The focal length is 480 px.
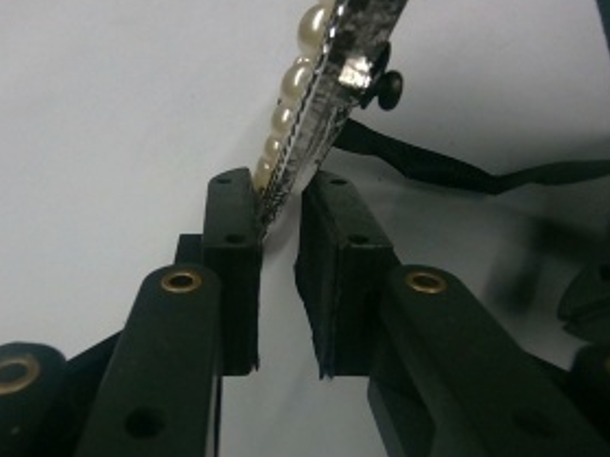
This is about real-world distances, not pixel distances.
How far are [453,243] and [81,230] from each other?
126 millimetres

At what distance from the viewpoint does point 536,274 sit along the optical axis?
139mm

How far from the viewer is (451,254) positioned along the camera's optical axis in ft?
0.477

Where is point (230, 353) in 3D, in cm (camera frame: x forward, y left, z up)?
(8.6, 1.4, -2.3)

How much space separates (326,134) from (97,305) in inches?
3.93

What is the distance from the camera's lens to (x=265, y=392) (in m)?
0.127

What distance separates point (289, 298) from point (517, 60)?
127 mm

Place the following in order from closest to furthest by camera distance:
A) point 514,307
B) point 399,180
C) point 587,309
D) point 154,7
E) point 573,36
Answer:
point 587,309
point 514,307
point 399,180
point 573,36
point 154,7

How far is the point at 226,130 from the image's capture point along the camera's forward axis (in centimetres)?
18.5

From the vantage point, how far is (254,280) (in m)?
0.086

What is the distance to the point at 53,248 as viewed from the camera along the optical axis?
0.530 feet

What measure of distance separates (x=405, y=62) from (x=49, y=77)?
16.7 cm

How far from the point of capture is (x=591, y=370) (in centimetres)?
6.5

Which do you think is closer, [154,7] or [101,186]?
[101,186]

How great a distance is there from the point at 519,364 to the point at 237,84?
16.7cm

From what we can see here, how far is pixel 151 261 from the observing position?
0.506 feet

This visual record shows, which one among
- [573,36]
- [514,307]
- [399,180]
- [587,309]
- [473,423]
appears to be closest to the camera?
[473,423]

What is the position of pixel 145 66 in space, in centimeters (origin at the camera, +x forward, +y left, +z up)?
(21.4, 7.5, 7.6)

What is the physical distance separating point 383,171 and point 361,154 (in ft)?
0.035

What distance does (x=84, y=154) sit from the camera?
0.187 metres

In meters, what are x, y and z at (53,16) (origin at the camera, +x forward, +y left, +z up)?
(0.251, 0.141, 0.119)

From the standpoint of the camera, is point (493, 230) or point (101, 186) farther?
point (101, 186)

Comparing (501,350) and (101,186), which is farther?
(101,186)
